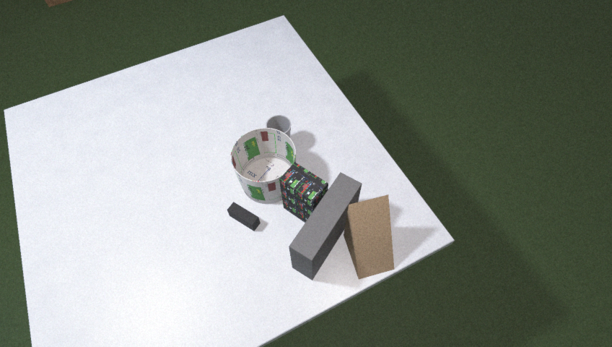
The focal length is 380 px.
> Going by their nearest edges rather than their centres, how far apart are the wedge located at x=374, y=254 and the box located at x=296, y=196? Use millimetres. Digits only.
75
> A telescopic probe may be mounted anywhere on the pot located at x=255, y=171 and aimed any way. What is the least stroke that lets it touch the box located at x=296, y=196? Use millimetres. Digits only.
7
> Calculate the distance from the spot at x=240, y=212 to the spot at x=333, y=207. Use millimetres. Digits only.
265
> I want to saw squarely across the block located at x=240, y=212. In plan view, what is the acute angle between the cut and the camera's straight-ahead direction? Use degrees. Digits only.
33
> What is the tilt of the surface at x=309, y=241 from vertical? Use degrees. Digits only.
90
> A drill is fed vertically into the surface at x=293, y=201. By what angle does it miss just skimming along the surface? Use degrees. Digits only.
0
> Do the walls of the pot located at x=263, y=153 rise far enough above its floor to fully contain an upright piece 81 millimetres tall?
yes
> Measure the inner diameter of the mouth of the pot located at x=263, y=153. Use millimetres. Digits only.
164
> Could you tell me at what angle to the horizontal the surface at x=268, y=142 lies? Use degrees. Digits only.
87
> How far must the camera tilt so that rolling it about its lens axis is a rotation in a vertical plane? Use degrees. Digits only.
59
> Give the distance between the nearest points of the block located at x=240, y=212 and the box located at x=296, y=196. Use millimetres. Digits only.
75
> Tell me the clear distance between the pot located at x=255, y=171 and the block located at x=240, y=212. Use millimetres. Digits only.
41
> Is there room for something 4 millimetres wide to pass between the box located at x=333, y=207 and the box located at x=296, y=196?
yes
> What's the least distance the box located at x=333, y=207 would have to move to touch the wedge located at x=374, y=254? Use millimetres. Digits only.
6
